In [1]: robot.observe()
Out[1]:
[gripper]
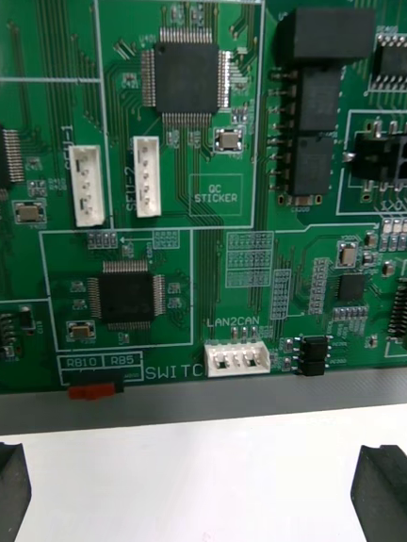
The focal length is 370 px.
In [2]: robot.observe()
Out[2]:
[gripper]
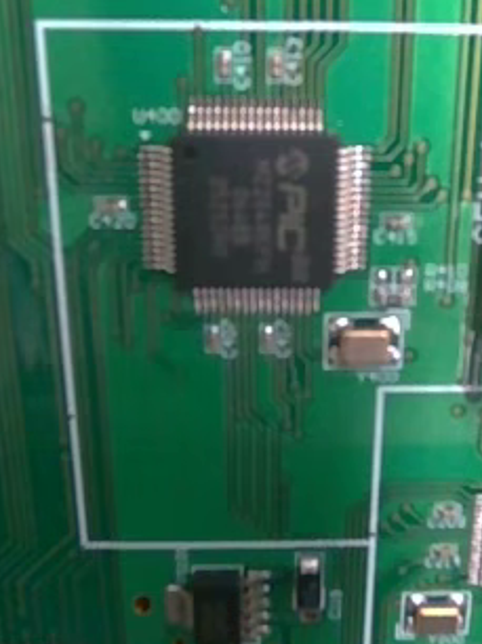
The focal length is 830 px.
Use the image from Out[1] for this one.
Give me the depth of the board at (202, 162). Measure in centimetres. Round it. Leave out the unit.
6
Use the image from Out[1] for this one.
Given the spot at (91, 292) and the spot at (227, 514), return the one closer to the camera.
spot at (91, 292)
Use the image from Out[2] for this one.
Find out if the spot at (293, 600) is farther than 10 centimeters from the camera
no
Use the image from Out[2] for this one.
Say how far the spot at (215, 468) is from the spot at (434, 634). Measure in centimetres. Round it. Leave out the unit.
2
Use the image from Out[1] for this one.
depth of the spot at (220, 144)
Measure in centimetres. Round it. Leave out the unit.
6
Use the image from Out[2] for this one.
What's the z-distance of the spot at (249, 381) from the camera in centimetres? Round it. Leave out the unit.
6
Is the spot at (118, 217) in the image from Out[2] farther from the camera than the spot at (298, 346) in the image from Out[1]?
no
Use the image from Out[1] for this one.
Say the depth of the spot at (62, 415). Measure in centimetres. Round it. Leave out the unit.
8
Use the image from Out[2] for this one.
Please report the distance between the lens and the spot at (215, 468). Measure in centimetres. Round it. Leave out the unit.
6
